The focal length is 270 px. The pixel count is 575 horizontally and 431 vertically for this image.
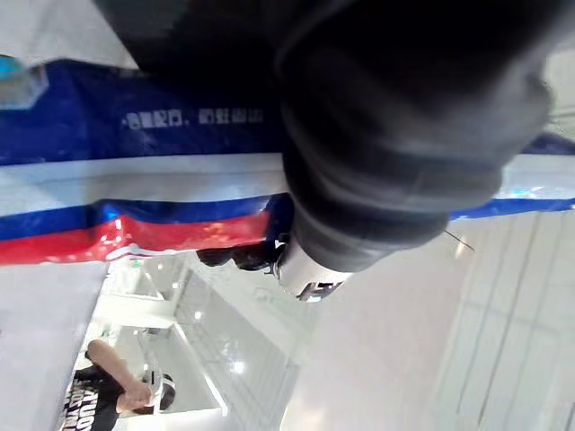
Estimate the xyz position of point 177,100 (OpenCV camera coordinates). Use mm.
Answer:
(-36, -38, 84)

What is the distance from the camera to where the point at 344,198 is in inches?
3.05

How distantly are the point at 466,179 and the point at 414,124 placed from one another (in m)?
0.022

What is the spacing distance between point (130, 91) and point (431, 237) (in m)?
0.098

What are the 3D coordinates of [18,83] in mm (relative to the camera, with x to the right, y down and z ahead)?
(-78, -40, 77)

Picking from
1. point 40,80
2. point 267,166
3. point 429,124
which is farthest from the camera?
point 267,166

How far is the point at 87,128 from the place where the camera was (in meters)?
0.084

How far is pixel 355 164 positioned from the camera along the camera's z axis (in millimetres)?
63

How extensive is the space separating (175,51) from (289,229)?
0.067 meters

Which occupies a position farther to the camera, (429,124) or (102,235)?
(102,235)

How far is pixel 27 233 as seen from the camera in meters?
0.090

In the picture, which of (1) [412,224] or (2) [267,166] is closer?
(1) [412,224]

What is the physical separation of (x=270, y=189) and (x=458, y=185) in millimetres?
58

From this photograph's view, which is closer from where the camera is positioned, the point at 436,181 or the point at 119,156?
the point at 436,181

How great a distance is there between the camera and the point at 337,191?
7.6 centimetres

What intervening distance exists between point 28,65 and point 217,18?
0.061m

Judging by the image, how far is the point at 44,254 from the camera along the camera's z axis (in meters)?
0.095

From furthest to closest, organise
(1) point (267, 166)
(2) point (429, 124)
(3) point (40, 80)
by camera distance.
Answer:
(1) point (267, 166), (3) point (40, 80), (2) point (429, 124)

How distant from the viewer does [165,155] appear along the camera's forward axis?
3.58 inches

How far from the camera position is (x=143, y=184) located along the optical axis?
92mm

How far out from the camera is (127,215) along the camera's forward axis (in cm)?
9.4

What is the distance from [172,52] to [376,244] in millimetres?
78

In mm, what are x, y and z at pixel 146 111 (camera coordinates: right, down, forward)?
(-46, -35, 86)
